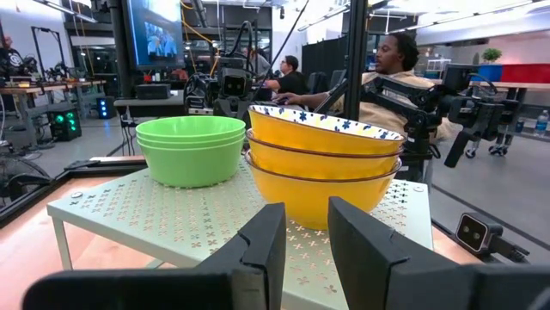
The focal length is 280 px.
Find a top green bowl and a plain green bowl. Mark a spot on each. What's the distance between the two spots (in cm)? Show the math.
Top green bowl: pixel (184, 128), depth ≈ 36.4 cm
Plain green bowl: pixel (193, 167), depth ≈ 27.9 cm
Offset in the image plane ≈ 6.1 cm
Depth offset = 36.4 - 27.9 = 8.5 cm
Total distance = √(offset in the image plane² + depth offset²) = √(6.1² + 8.5²) = 10.5 cm
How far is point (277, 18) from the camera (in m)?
4.88
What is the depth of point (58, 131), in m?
3.91
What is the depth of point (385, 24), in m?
4.71
